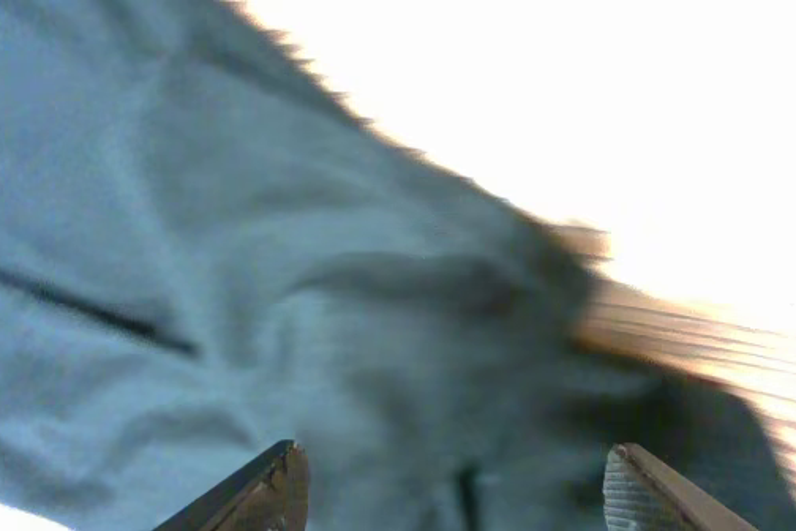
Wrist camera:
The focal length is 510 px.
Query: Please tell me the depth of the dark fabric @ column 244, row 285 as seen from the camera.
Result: About 21.5 centimeters
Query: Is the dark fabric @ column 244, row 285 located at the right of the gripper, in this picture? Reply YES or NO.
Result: NO
